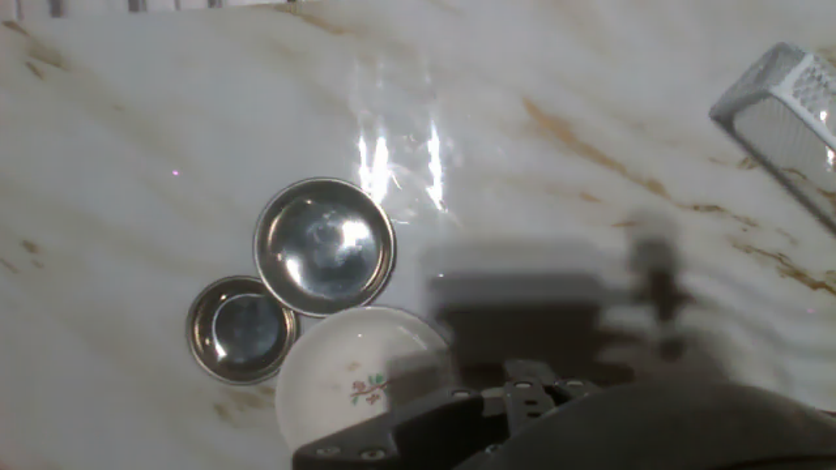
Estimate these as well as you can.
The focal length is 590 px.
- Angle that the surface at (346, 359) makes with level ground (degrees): 2
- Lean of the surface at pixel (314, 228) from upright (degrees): 87
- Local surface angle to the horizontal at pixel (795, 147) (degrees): 4
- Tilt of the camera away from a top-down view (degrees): 2
